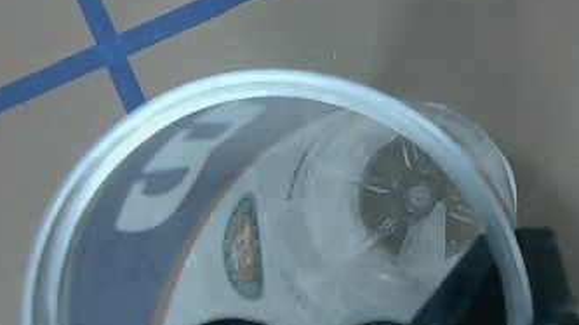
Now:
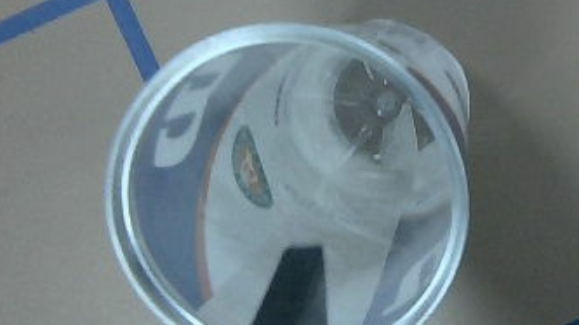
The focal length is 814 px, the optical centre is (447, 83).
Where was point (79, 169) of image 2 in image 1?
hidden
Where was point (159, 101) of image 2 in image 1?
moved
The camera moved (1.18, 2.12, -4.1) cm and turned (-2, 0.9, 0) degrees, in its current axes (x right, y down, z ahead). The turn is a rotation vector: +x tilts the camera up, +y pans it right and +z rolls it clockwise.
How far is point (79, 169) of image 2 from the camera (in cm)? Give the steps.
Same point in image 1: hidden, so can't triangulate
Depth ≈ 38.7 cm
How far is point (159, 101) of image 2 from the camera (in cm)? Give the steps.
Same point in image 1: it moved, so can't triangulate
Depth ≈ 18.6 cm
